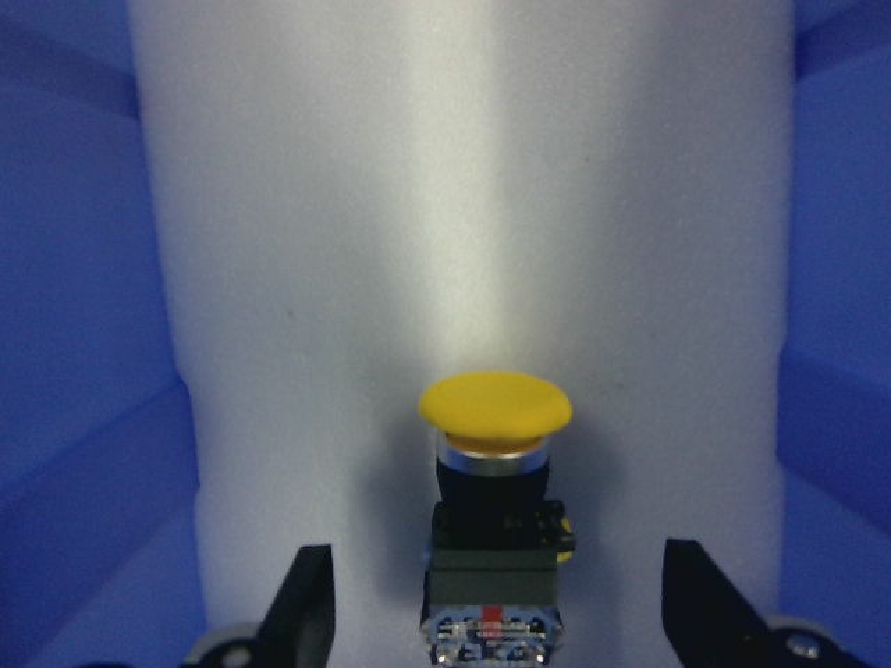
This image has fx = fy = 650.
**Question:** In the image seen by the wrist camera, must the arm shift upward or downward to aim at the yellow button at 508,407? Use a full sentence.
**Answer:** Aiming the end effector at the yellow button at 508,407 requires, in the camera image, a move up.

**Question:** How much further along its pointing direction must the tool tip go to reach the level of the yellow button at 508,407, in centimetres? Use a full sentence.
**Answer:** The approach depth from the fingertips to the yellow button at 508,407 is about 0.7 centimeters.

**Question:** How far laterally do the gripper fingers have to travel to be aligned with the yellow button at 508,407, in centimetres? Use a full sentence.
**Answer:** To line the gripper up with the yellow button at 508,407, it needs to move 0.3 centimeters to the right.

